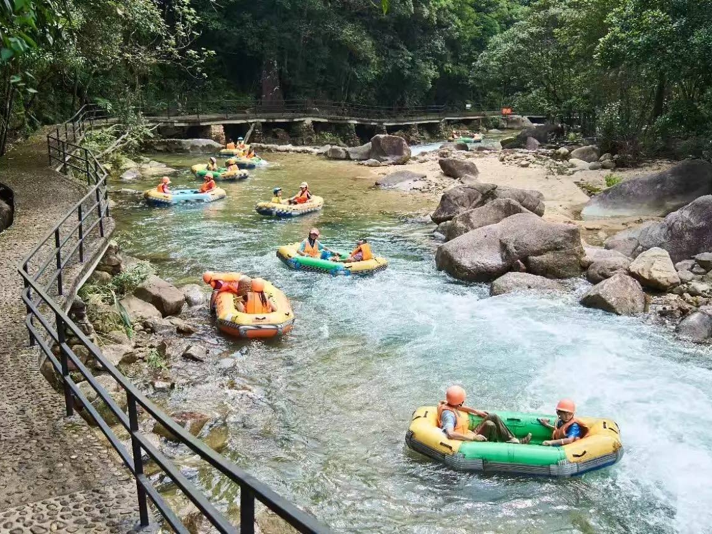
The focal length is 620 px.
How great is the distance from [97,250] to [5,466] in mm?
5985

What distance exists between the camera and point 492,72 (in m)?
37.3

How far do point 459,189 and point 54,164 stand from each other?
1135 centimetres

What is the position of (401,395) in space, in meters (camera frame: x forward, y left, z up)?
(8.38, -0.62, -1.73)

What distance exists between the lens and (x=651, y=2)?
57.6ft

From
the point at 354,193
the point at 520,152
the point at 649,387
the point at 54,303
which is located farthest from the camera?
the point at 520,152

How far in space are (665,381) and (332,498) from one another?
5192 millimetres

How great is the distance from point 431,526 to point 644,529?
203cm

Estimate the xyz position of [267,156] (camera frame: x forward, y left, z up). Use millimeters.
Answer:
(32413, 4630, 5754)

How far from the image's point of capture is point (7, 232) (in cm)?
1062

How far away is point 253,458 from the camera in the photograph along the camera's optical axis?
6.87m

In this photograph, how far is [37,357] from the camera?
5.93 meters

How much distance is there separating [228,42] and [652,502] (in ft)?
115

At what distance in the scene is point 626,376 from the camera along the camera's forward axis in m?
8.88

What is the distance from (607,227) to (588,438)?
10.8 metres

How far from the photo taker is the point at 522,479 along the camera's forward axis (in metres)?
6.68

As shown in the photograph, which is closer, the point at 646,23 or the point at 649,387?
the point at 649,387

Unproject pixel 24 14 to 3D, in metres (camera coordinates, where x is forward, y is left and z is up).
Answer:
(3.99, 2.13, 1.62)

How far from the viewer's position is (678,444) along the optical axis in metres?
7.24

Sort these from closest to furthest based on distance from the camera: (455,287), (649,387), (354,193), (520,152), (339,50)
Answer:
(649,387)
(455,287)
(354,193)
(520,152)
(339,50)

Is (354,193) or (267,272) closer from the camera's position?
(267,272)

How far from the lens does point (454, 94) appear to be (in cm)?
5124
